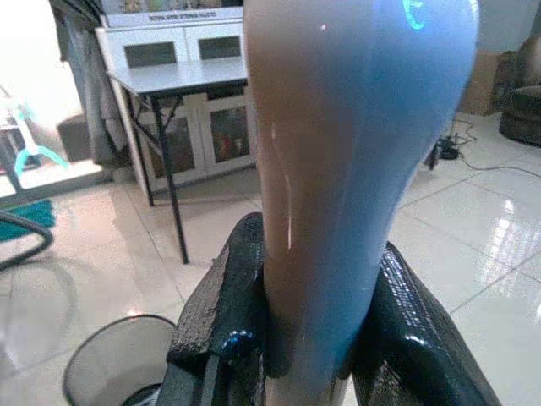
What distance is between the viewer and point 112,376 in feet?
2.512

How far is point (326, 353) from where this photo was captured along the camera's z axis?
64 mm

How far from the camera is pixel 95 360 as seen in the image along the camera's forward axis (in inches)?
30.07

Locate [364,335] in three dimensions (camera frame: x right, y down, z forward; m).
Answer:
(0.017, 0.025, 0.066)

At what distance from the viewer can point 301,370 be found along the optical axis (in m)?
0.068

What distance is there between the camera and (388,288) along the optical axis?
65mm

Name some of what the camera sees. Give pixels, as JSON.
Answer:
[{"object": "counter", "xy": [182, 76]}]

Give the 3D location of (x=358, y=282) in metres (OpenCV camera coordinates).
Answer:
(0.014, 0.013, 0.056)

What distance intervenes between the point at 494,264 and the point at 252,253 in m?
1.444

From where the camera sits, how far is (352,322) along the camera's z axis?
6.1 cm

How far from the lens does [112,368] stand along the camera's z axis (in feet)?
2.524

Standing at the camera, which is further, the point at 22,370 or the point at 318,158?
the point at 22,370

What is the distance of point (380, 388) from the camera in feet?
0.204

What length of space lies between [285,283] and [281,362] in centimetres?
2.1

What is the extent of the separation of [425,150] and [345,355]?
41mm

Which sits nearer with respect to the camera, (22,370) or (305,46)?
(305,46)
